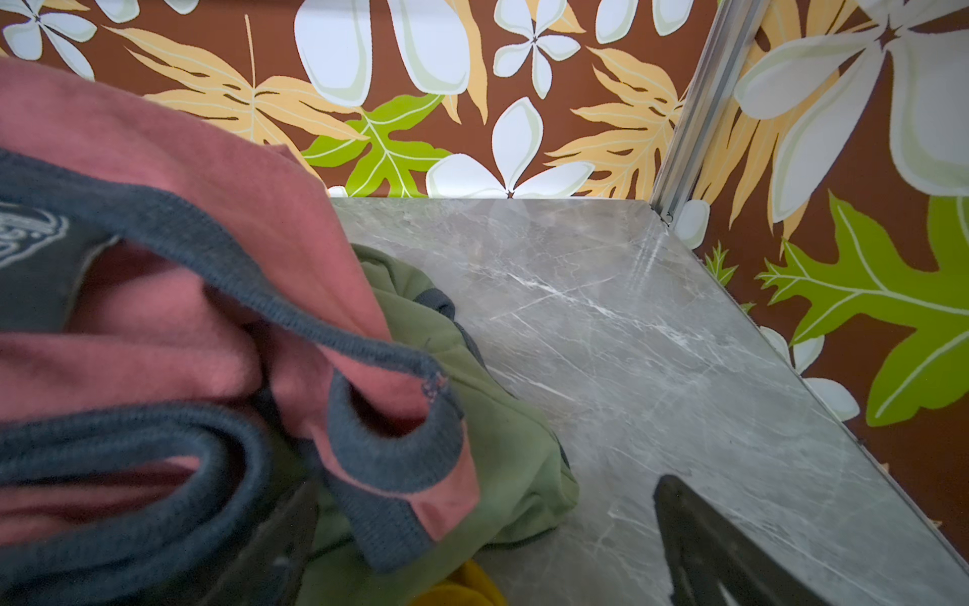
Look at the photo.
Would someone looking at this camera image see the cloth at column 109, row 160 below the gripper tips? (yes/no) no
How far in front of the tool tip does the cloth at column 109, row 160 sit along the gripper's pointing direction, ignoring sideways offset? roughly 2.8 cm
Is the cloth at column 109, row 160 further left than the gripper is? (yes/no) yes
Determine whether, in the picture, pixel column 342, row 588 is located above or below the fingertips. below
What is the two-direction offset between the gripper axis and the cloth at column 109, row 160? 9.0 cm to the left and 7.9 cm up
